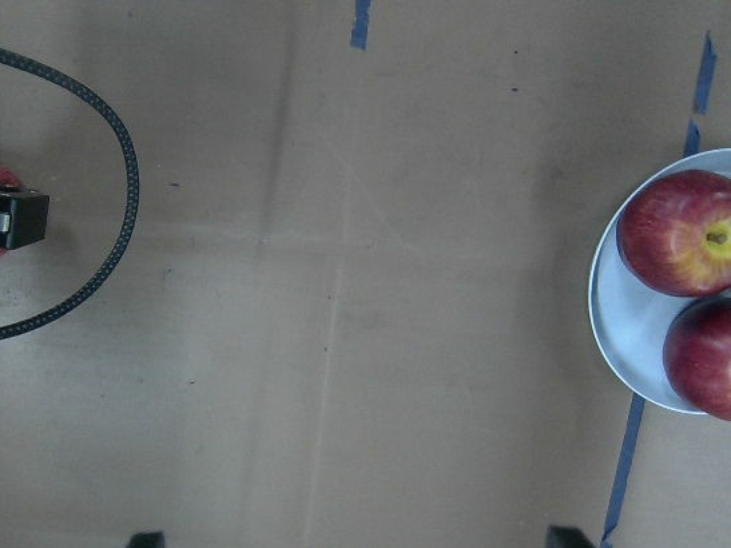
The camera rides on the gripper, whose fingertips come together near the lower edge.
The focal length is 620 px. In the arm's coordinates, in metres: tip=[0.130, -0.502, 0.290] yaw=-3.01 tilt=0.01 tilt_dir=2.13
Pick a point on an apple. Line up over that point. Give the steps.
Apple: at (675, 223)
Spot straight below the gripper: (322, 353)
Error right in the image ≈ 0.211 m
Error up in the image ≈ 0.085 m
Image right, in the arm's axes = (cos(yaw), sin(yaw)) = (cos(-3.01), sin(-3.01)) = (-0.991, -0.131)
Image up, in the arm's axes = (-sin(yaw), cos(yaw)) = (0.131, -0.991)
Move = error right × image right + error up × image up = 0.211 × (-0.991, -0.131) + 0.085 × (0.131, -0.991) = (-0.198, -0.112) m
Goal = tip + move = (0.130, -0.502) + (-0.198, -0.112) = (-0.068, -0.614) m
Distance to move = √((-0.198)² + (-0.112)²) = 0.227 m
Lined up already (within 0.02 m)? 0.227 ≥ 0.02, so no
